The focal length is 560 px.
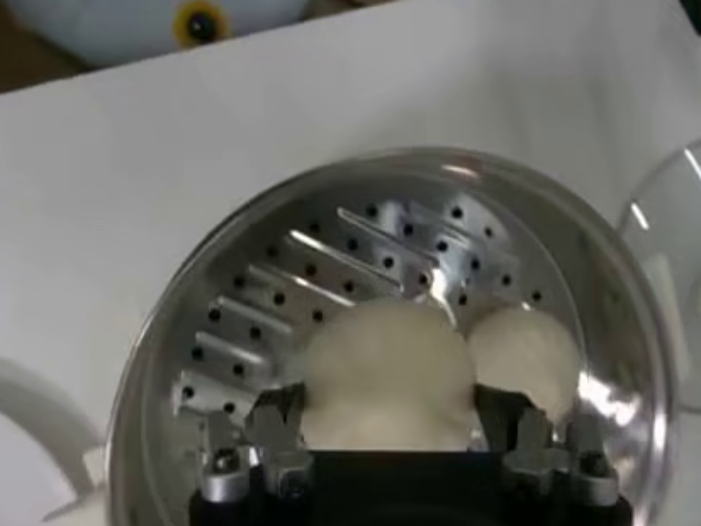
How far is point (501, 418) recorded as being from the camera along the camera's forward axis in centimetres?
20.7

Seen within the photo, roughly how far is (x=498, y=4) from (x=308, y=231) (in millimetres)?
326

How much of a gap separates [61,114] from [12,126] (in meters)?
0.035

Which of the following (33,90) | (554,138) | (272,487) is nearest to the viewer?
(272,487)

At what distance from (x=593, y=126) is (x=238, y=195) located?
1.125 feet

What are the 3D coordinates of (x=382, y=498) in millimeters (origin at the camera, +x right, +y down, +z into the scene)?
(8, 62, 145)

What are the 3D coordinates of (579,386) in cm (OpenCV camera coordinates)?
(15.3, 8.2, 36.5)

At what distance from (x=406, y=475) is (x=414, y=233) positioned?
201mm

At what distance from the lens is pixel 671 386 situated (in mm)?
303

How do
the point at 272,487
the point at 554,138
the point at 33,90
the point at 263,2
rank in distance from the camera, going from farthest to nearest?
the point at 263,2, the point at 554,138, the point at 33,90, the point at 272,487

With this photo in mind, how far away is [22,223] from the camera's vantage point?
419 mm

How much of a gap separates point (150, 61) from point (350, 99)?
16.1 cm

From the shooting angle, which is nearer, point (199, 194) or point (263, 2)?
point (199, 194)

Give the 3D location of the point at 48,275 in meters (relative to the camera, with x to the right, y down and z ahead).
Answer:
(-0.229, 0.010, 0.426)

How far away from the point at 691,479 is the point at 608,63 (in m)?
0.446

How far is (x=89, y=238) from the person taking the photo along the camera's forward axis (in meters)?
0.431

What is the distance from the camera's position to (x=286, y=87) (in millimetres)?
460

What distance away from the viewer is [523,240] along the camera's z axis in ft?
1.150

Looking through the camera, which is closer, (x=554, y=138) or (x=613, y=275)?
(x=613, y=275)

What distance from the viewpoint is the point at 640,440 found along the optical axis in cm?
32.3

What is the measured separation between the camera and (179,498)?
29.9 cm

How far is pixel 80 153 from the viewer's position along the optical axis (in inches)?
16.74

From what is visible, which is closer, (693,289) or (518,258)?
(518,258)
